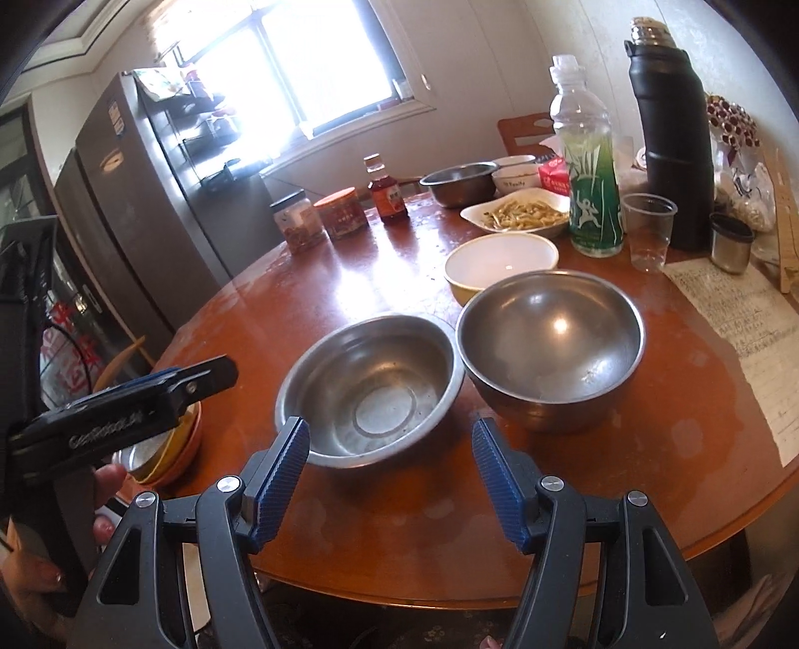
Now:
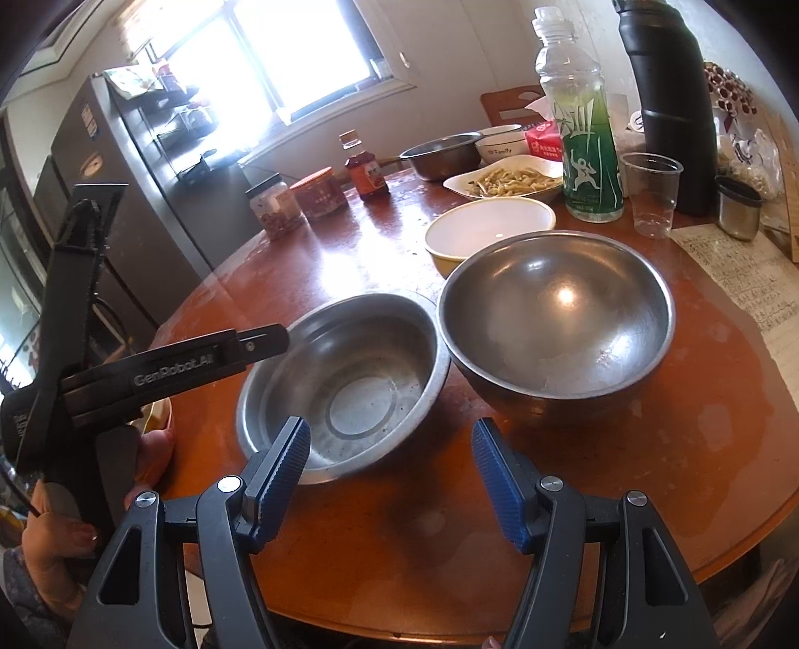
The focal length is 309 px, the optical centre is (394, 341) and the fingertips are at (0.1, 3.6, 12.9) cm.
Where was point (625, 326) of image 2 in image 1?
[607, 351]
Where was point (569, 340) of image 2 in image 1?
[561, 361]
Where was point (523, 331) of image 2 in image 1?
[525, 353]
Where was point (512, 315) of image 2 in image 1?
[516, 340]
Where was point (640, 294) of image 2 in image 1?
[620, 325]
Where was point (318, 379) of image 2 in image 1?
[347, 385]
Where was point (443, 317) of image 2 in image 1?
[460, 339]
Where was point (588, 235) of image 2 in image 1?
[581, 275]
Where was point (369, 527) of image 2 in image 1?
[389, 511]
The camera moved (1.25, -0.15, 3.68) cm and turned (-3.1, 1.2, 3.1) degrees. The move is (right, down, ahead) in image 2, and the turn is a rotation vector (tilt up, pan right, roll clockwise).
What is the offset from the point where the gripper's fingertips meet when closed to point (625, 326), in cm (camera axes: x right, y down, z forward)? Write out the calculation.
Same point in image 1: (607, 351)
Lens distortion: too large to triangulate
Depth ≈ 12.3 cm
Right of the camera ≈ 11.6 cm
Down from the camera ≈ -0.7 cm
Offset = (right, down, depth) - fingertips = (11.6, -0.7, 12.3) - (0.1, 3.6, 12.9) = (11.5, -4.3, -0.6) cm
Would closing now pinch that exact spot? no
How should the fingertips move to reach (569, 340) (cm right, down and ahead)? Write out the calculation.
Same point in image 1: (561, 361)
Lens distortion: too large to triangulate
Depth ≈ 14.4 cm
Right of the camera ≈ 9.3 cm
Down from the camera ≈ -0.1 cm
Offset = (right, down, depth) - fingertips = (9.3, -0.1, 14.4) - (0.1, 3.6, 12.9) = (9.2, -3.7, 1.5) cm
Would closing now pinch that exact spot? no
